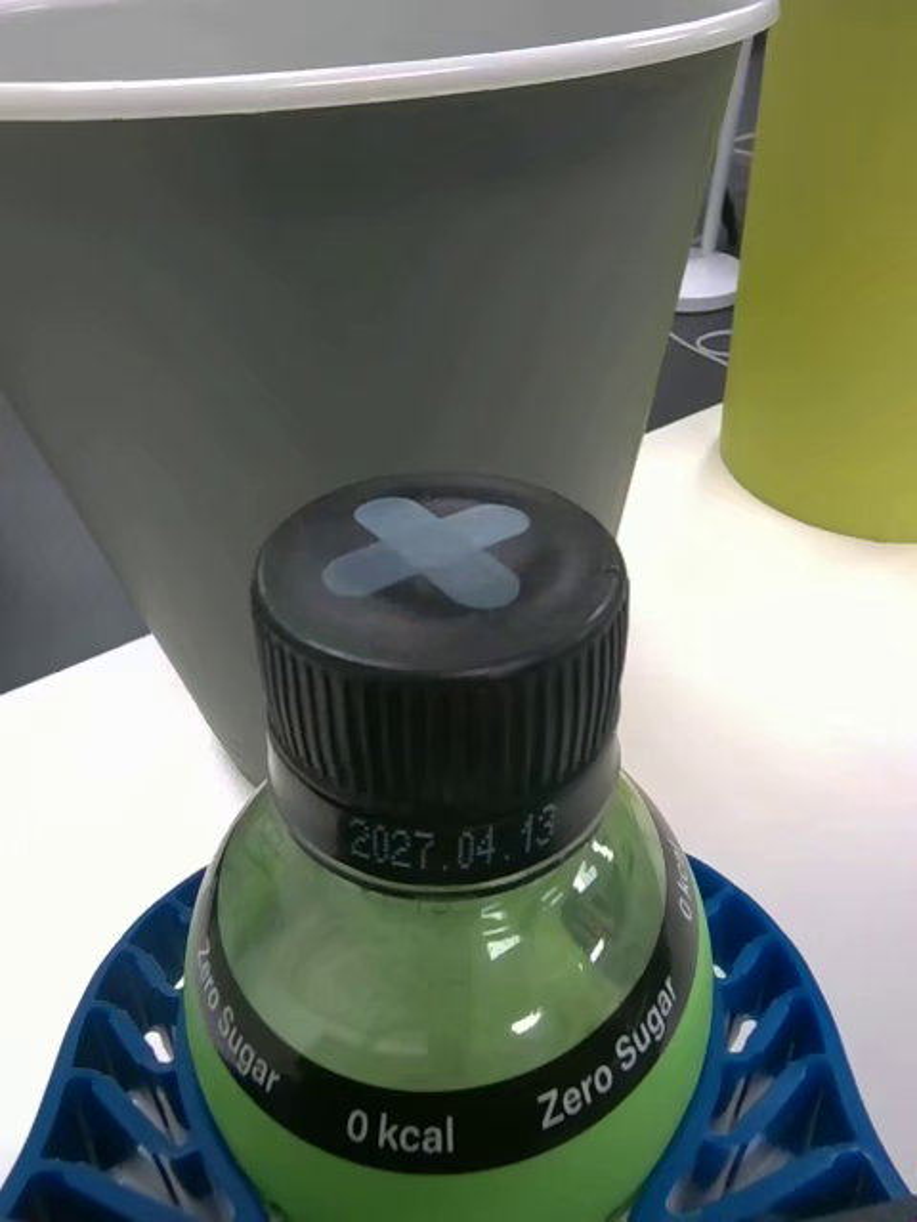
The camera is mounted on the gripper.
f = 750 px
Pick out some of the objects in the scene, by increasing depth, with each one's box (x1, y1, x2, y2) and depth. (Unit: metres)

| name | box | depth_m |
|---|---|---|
| gray paper cup | [0, 0, 776, 779] | 0.119 |
| yellow-green cup | [722, 0, 917, 542] | 0.354 |
| white cable | [695, 328, 734, 363] | 2.220 |
| white stand | [676, 40, 753, 313] | 2.328 |

